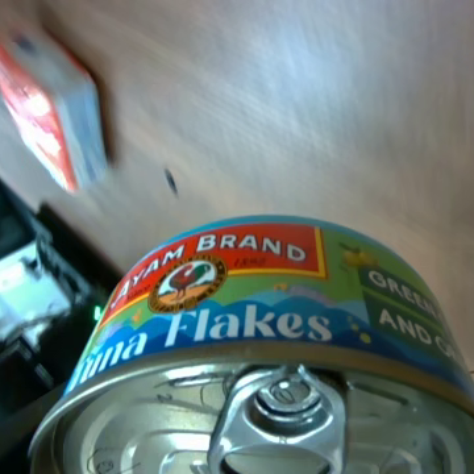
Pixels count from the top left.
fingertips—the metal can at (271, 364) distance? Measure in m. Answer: 0.046 meters
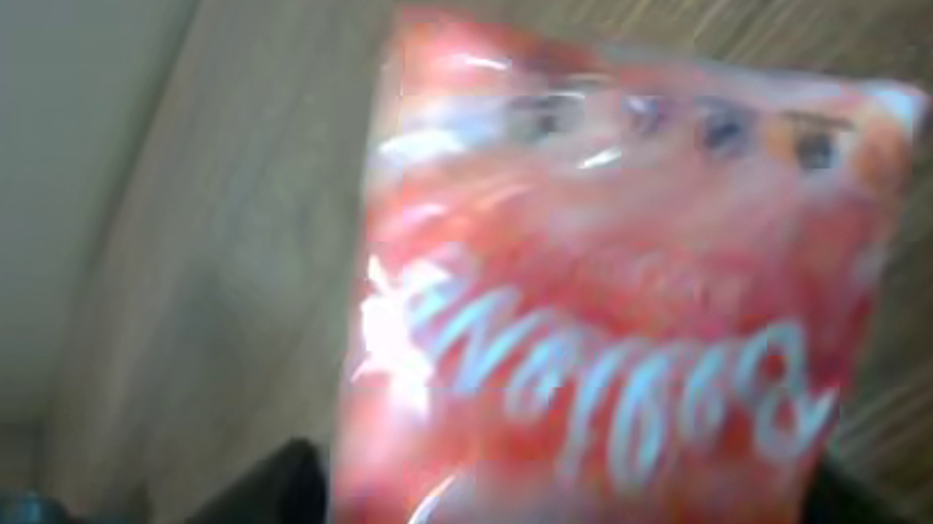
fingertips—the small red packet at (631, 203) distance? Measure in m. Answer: 0.041 meters
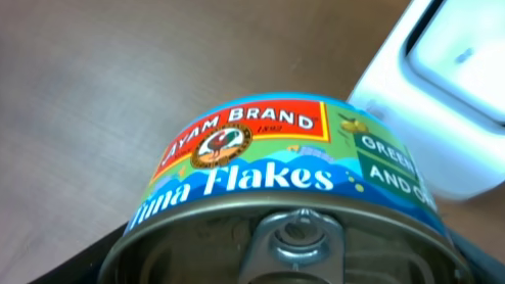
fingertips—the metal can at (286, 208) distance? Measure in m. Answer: 0.045 meters
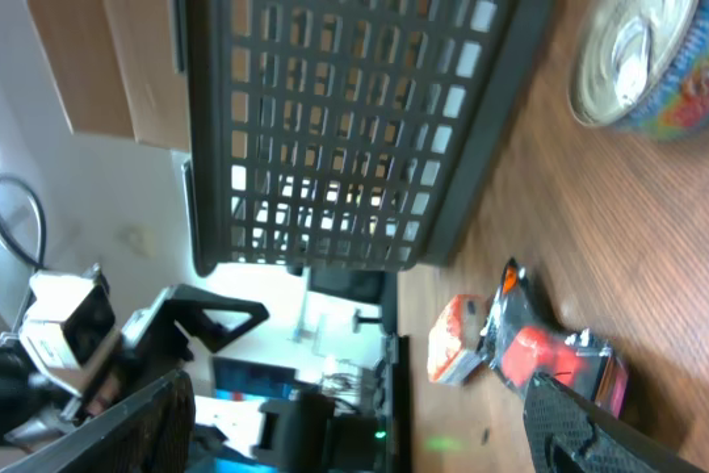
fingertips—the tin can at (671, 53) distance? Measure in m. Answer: 0.160 meters
